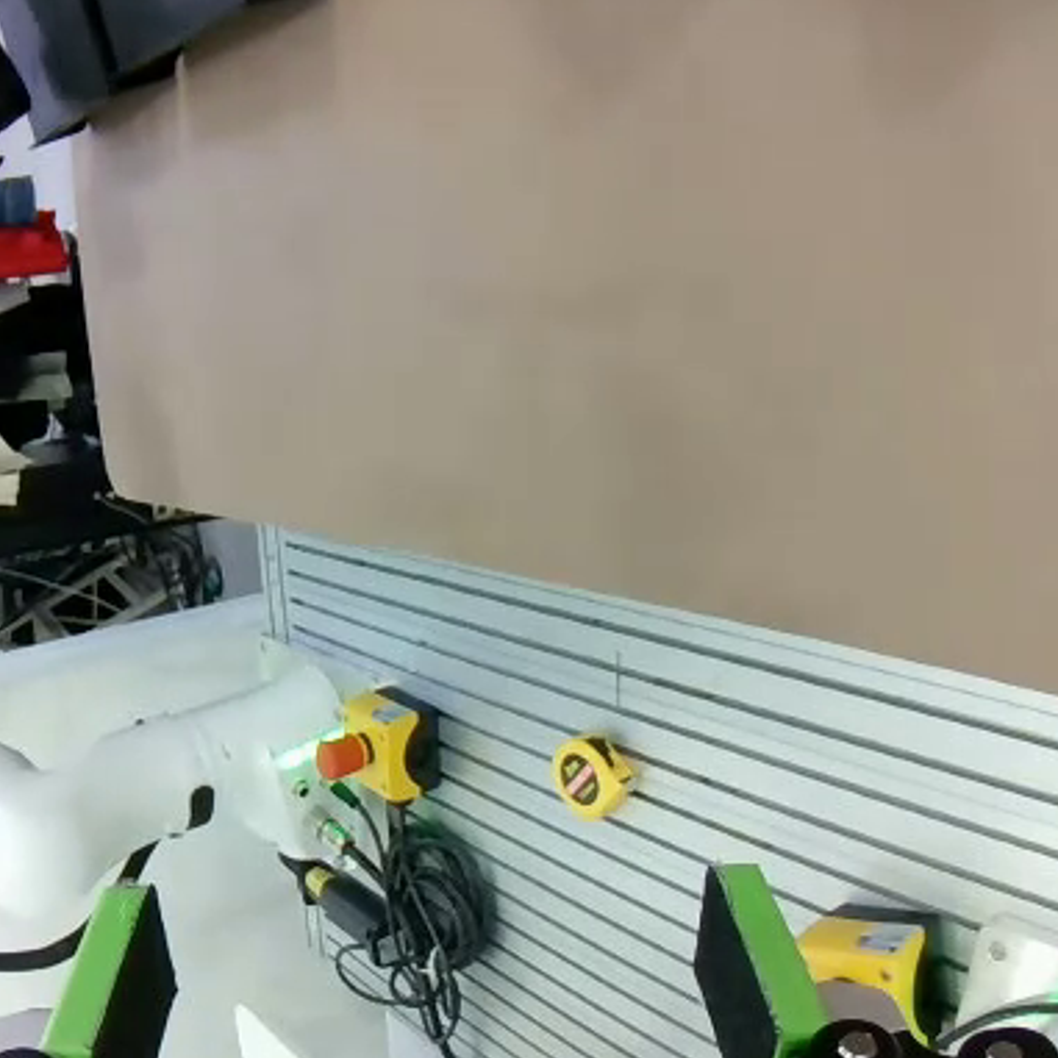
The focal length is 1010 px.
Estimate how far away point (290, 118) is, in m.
0.622
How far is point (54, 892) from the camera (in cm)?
81.5
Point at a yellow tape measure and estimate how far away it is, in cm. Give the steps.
Position in the image: (592, 776)
Endpoints: (565, 746), (617, 807)
Span in pixels = sqrt((617 - 565)^2 + (807 - 746)^2) = 80 px
Actual span: about 5.9 cm
Depth = focal length * actual span / span in pixels = 1010 * 5.9 / 80 = 74.5 cm
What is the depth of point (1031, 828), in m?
0.460
